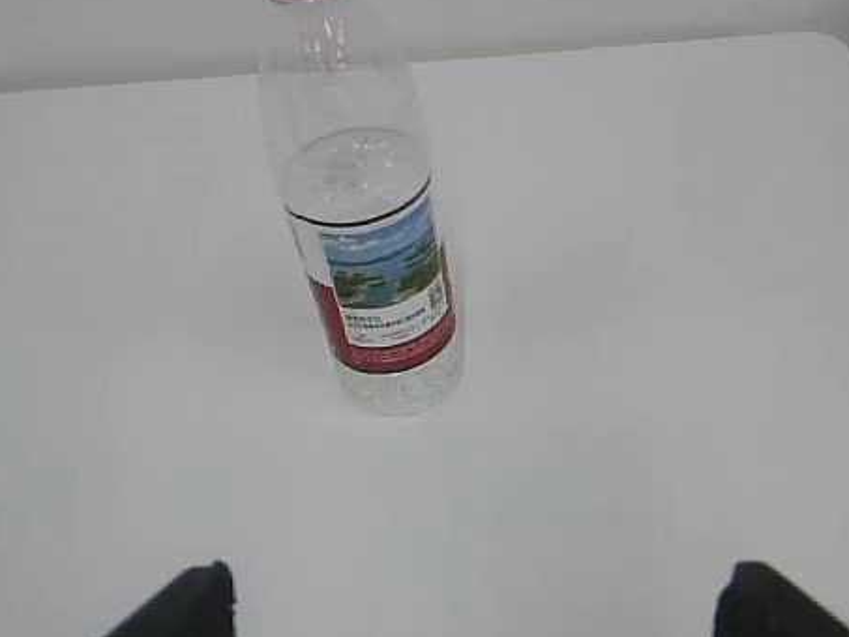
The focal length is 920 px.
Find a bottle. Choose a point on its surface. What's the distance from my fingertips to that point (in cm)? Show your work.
Where the fingertips would meet: at (467, 594), depth ≈ 12.1 cm
Bottle: at (345, 137), depth ≈ 33.9 cm
Ahead = object depth − fingertip depth = 33.9 − 12.1 = 21.8 cm
Right of the fingertips ≈ -4.7 cm
Down from the fingertips ≈ -12.3 cm
Total distance = √(ahead² + right² + down²) = √(21.8² + (-4.7)² + (-12.3)²) = 25.5 cm
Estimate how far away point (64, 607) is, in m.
0.401
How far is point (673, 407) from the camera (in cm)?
44.7
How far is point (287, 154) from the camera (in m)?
0.348
